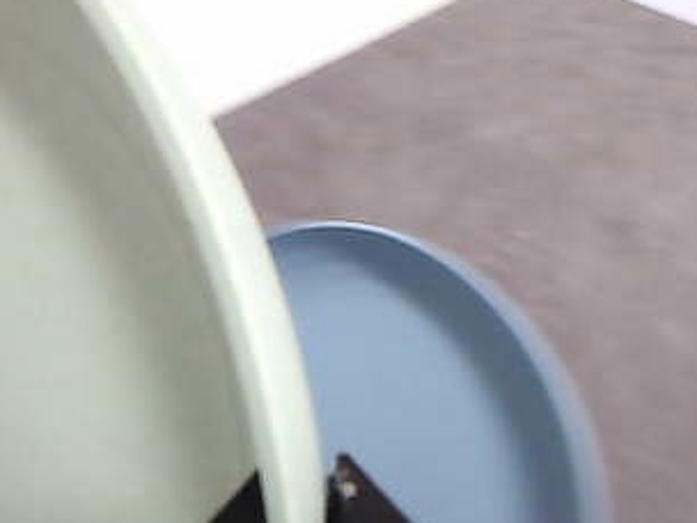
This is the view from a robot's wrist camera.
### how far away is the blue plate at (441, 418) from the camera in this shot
approx. 36.3 cm

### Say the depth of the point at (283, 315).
approx. 11.1 cm

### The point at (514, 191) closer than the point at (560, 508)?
no

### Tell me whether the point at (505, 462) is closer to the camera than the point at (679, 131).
yes

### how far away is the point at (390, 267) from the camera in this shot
approx. 36.3 cm

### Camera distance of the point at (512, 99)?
approx. 78.1 cm

